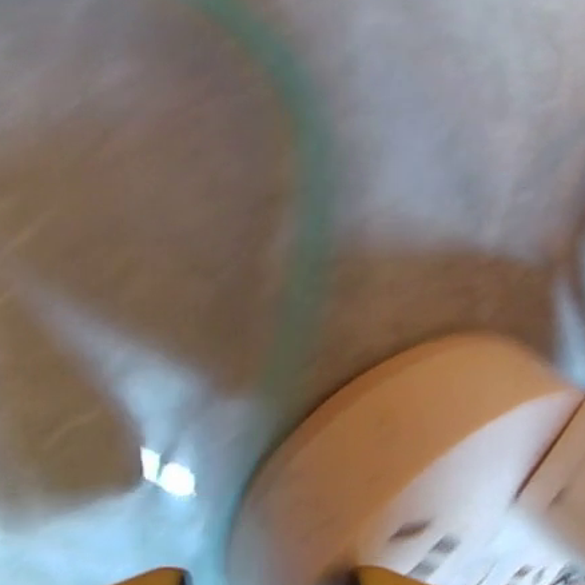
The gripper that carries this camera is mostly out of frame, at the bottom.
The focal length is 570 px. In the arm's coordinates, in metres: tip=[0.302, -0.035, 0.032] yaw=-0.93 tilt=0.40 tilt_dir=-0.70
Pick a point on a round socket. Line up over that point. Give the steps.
Round socket: at (386, 500)
Going straight down, the gripper lands at: (270, 576)
Gap right in the image ≈ 0.016 m
Gap up in the image ≈ 0.018 m
Image right, in the arm's axes = (cos(yaw), sin(yaw)) = (cos(-0.93), sin(-0.93)) = (0.598, -0.802)
Image up, in the arm's axes = (-sin(yaw), cos(yaw)) = (0.802, 0.598)
Move = gap right × image right + gap up × image up = 0.016 × (0.598, -0.802) + 0.018 × (0.802, 0.598) = (0.024, -0.002) m
Target = tip + move = (0.302, -0.035) + (0.024, -0.002) = (0.326, -0.037) m
Distance to move = √(0.024² + (-0.002)²) = 0.024 m
Already lined up (within 0.02 m)? 0.024 ≥ 0.02, so no
